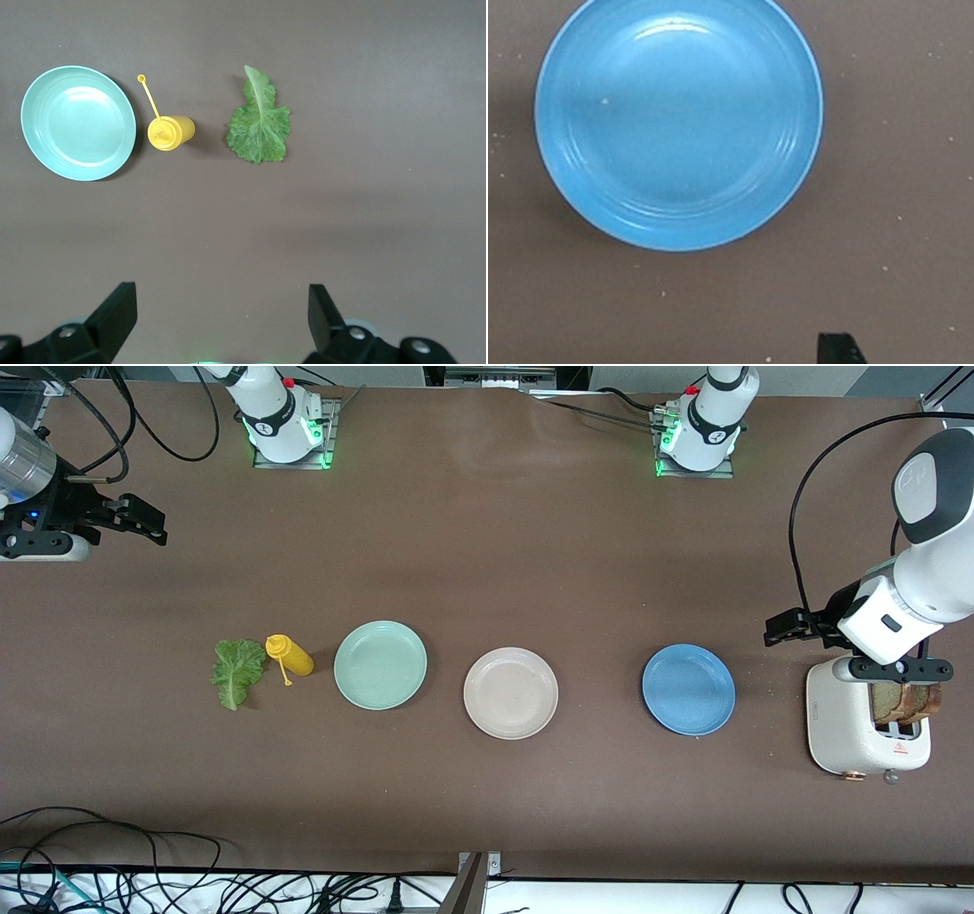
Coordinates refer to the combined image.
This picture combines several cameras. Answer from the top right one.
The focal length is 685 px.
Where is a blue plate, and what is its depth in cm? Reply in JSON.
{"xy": [678, 109], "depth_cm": 48.6}
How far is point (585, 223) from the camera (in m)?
0.50
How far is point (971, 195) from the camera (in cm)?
51.5
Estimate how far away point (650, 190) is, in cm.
49.3
